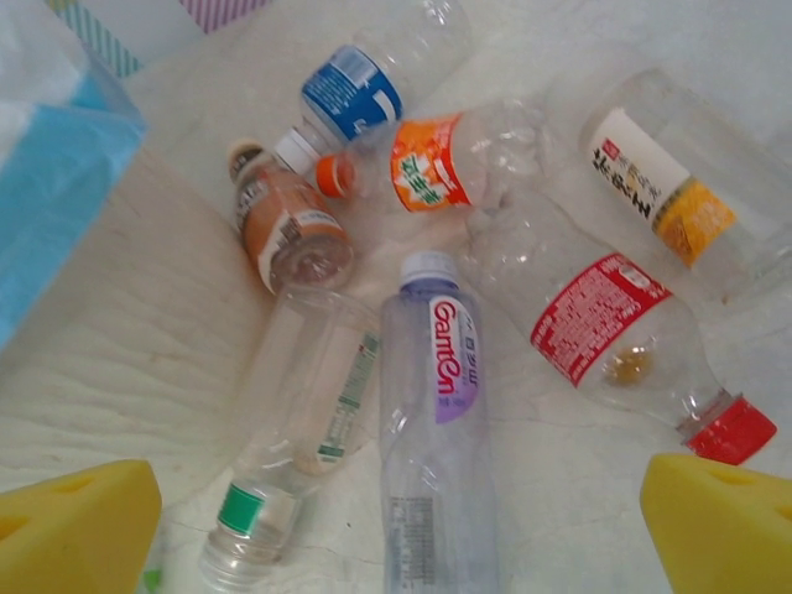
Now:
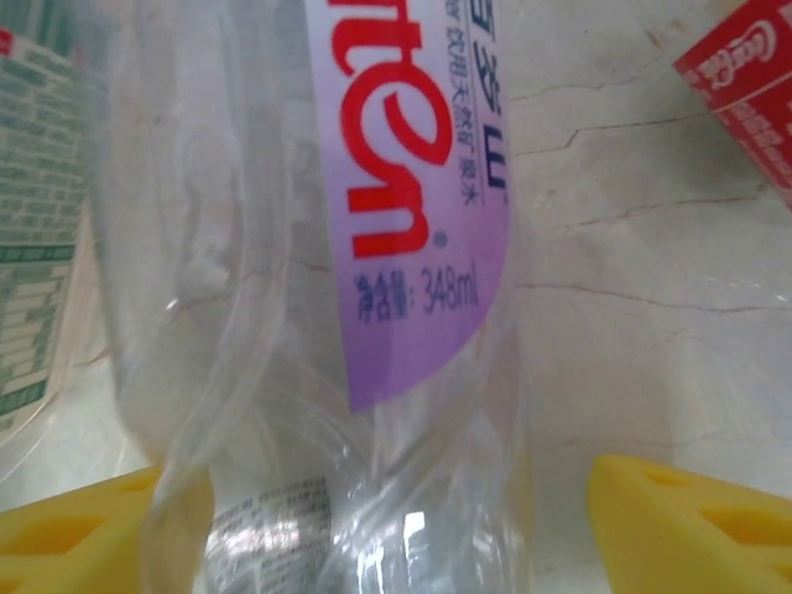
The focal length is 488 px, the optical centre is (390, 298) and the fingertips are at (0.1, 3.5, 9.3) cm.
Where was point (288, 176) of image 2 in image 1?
[426, 379]
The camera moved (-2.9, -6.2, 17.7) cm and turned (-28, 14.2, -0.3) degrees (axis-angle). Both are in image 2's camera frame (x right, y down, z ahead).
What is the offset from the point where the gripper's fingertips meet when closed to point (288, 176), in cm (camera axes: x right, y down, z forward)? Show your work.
In image 1: (426, 379)
Lens distortion: too large to triangulate
Depth by eye ≈ 8.7 cm
Right of the camera = (x - centre x) · depth / focal length = (288 - 390) · 8.7 / 488 = -1.8 cm
Down from the camera = (y - centre y) · depth / focal length = (176 - 298) · 8.7 / 488 = -2.2 cm
From the fingertips = (right, down, depth) - fingertips = (-1.8, -2.2, 8.7) - (0.1, 3.5, 9.3) = (-1.9, -5.7, -0.6) cm
Between the fingers? no
